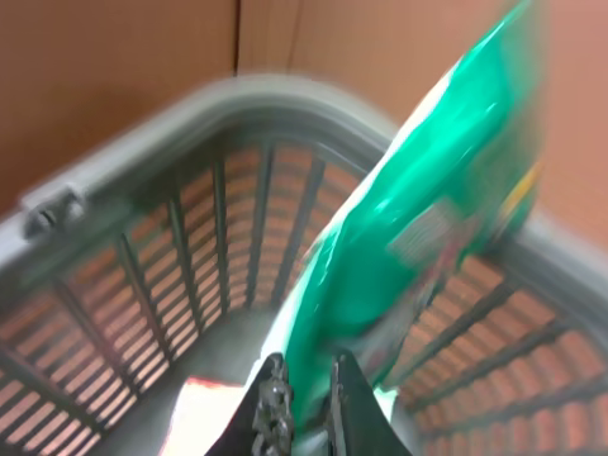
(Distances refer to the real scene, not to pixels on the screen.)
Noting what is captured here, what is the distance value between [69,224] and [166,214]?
58 millimetres

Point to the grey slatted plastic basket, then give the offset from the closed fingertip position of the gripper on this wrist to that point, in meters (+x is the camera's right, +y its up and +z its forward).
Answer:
[148,166], offset (-0.070, 0.061, 0.088)

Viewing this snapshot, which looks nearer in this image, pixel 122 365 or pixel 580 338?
pixel 580 338

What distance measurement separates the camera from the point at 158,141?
0.602 feet

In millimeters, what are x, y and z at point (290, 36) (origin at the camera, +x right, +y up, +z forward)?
(-18, 259, 555)

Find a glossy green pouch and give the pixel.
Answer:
[426,228]

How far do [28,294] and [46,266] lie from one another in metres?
0.015

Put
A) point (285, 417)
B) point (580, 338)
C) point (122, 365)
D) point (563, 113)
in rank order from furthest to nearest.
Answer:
point (563, 113) → point (122, 365) → point (580, 338) → point (285, 417)

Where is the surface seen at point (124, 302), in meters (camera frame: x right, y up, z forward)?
(-0.105, -0.043, 0.241)

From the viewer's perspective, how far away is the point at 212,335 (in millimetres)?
394

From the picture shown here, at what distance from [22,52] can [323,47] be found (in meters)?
0.345

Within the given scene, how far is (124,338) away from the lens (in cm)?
27.1

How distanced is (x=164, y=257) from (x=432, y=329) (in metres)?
0.194

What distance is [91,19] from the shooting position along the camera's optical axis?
1.137ft

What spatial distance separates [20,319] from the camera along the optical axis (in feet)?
0.577

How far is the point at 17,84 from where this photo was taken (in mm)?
326

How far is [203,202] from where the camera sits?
24.1cm

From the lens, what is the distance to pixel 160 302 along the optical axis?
0.920 ft

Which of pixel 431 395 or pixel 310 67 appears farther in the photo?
pixel 310 67
